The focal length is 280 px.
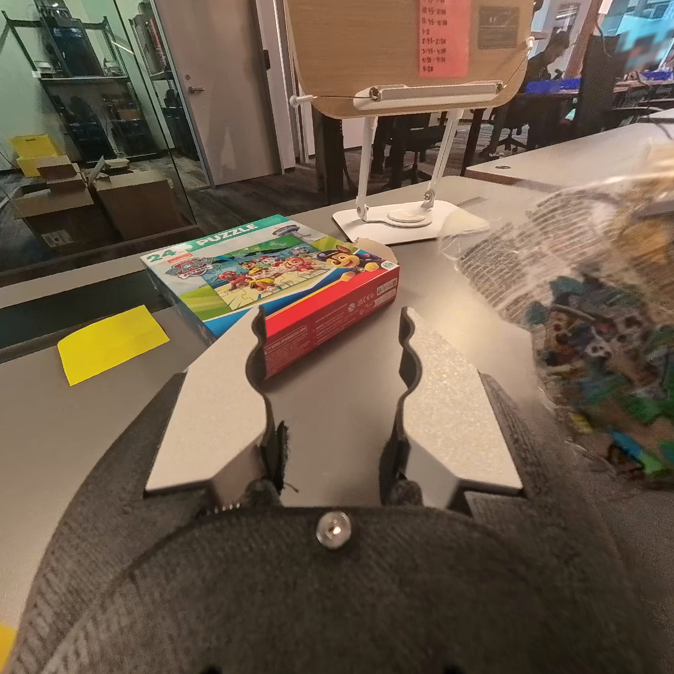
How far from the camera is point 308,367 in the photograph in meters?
0.23

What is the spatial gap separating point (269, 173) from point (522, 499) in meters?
4.49

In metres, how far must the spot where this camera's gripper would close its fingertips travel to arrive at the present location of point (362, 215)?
0.36

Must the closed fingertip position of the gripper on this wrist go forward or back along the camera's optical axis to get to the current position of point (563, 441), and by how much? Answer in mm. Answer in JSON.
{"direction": "forward", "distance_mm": 26}

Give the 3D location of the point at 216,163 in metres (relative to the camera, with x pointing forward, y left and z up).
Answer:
(3.384, 1.439, 2.073)

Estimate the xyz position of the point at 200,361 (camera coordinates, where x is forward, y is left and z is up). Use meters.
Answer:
(0.095, 0.046, -0.008)

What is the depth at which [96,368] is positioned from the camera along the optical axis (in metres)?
0.24

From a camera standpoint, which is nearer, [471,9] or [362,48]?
[362,48]

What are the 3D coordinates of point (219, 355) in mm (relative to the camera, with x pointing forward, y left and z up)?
(98, 41, -7)

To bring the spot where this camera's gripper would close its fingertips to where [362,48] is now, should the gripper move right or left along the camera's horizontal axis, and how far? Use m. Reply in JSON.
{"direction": "right", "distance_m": 0.028}

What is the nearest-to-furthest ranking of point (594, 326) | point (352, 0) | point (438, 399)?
point (438, 399)
point (594, 326)
point (352, 0)

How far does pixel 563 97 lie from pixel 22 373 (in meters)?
4.12

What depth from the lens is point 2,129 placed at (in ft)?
13.41

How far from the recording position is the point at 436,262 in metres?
0.36

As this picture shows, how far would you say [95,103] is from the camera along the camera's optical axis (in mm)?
4070

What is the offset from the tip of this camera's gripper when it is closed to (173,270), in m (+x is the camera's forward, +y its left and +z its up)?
(0.127, 0.161, 0.050)

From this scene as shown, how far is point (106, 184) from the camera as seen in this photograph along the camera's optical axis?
2.13 meters

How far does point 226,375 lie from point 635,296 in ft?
0.60

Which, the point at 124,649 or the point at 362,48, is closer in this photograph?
the point at 124,649

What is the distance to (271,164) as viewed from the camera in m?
3.77

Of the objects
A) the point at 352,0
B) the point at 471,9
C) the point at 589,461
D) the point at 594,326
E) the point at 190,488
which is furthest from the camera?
the point at 471,9

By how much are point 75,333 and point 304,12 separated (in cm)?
39.1

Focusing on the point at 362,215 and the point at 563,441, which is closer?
the point at 563,441

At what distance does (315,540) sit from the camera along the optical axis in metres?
0.05

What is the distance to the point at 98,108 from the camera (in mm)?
4093

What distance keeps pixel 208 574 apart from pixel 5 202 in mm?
5212
